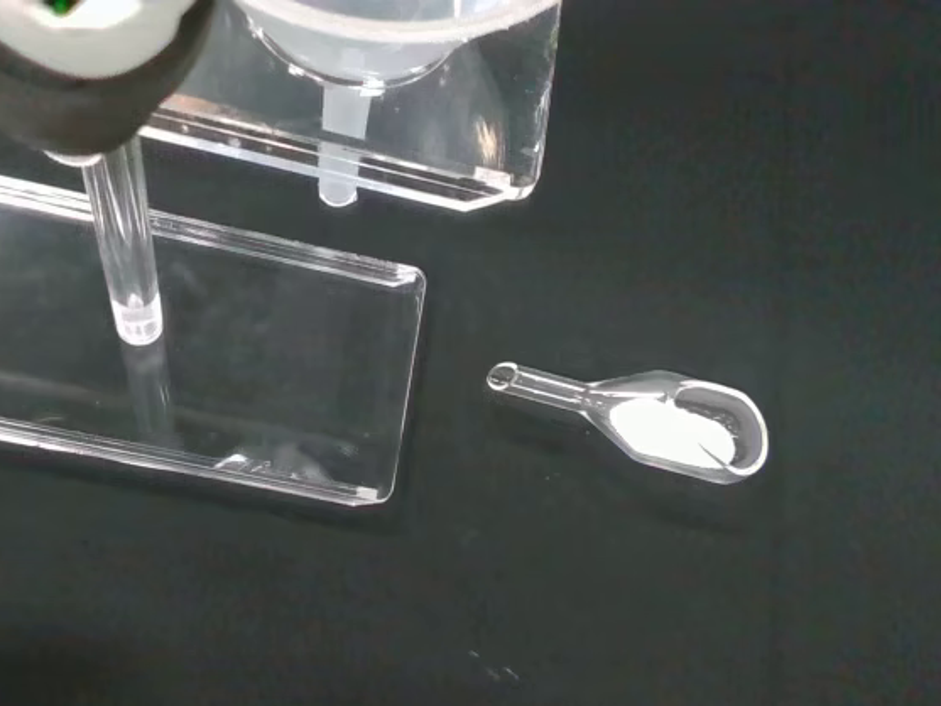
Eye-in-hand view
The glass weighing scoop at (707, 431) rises 2.0cm from the table.
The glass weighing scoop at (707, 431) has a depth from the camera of 38.7cm.
